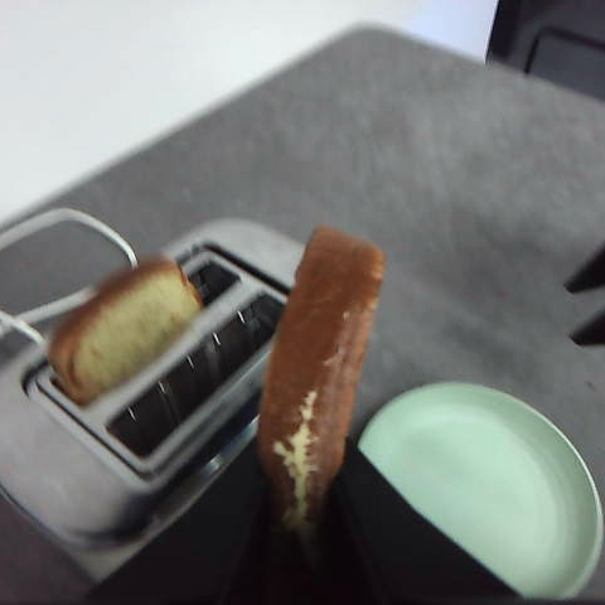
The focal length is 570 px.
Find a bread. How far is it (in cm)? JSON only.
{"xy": [144, 308], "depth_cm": 36.5}
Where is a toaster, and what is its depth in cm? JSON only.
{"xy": [105, 472], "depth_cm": 31.9}
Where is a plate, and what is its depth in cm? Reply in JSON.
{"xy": [477, 460], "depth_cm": 51.8}
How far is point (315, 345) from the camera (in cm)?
9.4
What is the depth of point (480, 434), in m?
0.53
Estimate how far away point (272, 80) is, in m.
0.96
